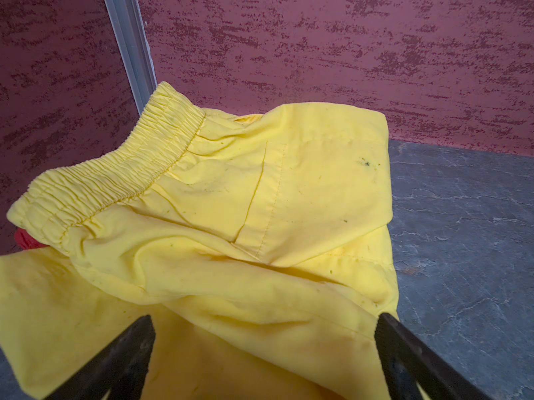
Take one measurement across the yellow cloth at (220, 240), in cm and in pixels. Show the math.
True span ≈ 26.0 cm
Endpoints: (39, 240), (389, 240)
Span in pixels = 389 − 39 = 350 px
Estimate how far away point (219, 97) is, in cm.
43.4
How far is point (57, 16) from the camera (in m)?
0.27
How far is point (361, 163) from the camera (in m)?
0.22
